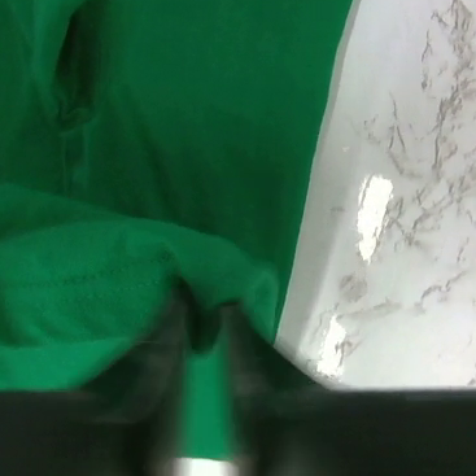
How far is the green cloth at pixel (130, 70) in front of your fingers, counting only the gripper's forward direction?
109 mm forward.
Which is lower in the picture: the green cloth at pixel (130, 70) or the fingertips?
The fingertips.
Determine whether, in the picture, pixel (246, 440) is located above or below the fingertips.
Below.
